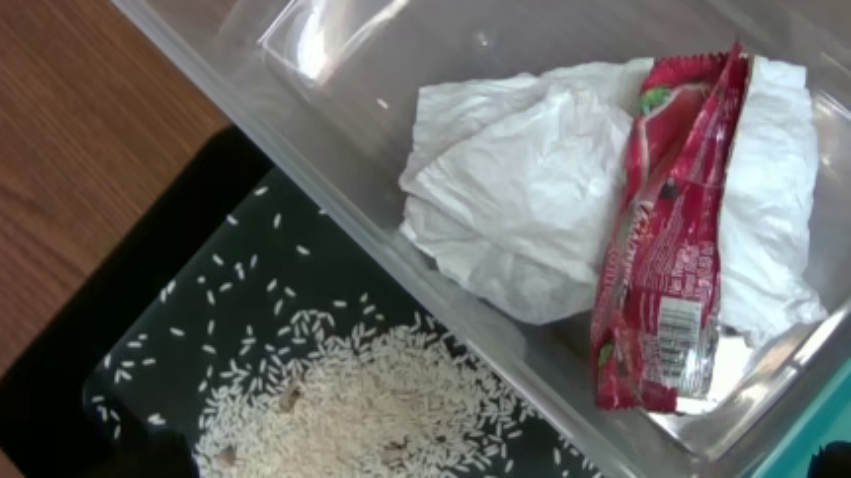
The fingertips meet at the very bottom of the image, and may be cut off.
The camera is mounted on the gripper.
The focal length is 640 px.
how far r the fingers from the red wrapper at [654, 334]
0.154 m

